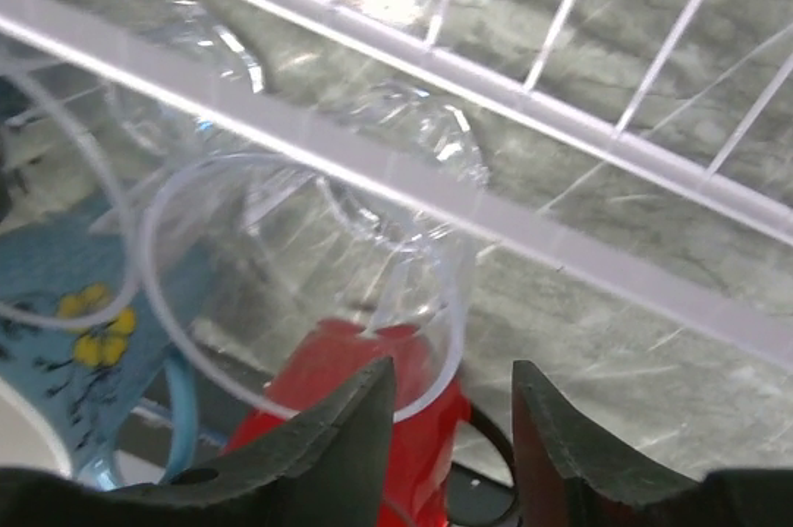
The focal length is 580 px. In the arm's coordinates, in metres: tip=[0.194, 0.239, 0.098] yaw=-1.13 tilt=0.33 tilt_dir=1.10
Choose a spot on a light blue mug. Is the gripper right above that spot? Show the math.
Light blue mug: at (82, 378)
Spot straight below the gripper: (505, 220)
Offset right in the picture ≈ -0.121 m
Offset up in the picture ≈ -0.024 m
Picture right, in the arm's axes = (cos(yaw), sin(yaw)) = (cos(-1.13), sin(-1.13)) = (0.427, -0.904)
Picture up, in the arm's axes = (-sin(yaw), cos(yaw)) = (0.904, 0.427)
Move = offset right * picture right + offset up * picture up = -0.121 * (0.427, -0.904) + (-0.024) * (0.904, 0.427) = (-0.073, 0.099) m
Target = tip + move = (0.194, 0.239) + (-0.073, 0.099) = (0.121, 0.338) m
Distance to move = sqrt((-0.073)^2 + 0.099^2) = 0.123 m
Lined up (within 0.02 m)? 0.123 >= 0.02, so no
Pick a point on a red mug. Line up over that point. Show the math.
Red mug: at (415, 520)
Spot straight below the gripper: (505, 220)
Offset right in the picture ≈ -0.015 m
Offset up in the picture ≈ -0.076 m
Picture right, in the arm's axes = (cos(yaw), sin(yaw)) = (cos(-1.13), sin(-1.13)) = (0.427, -0.904)
Picture up, in the arm's axes = (-sin(yaw), cos(yaw)) = (0.904, 0.427)
Move = offset right * picture right + offset up * picture up = -0.015 * (0.427, -0.904) + (-0.076) * (0.904, 0.427) = (-0.075, -0.019) m
Target = tip + move = (0.194, 0.239) + (-0.075, -0.019) = (0.119, 0.220) m
Distance to move = sqrt((-0.075)^2 + (-0.019)^2) = 0.077 m
Already lined up (within 0.02 m)? 0.077 >= 0.02, so no
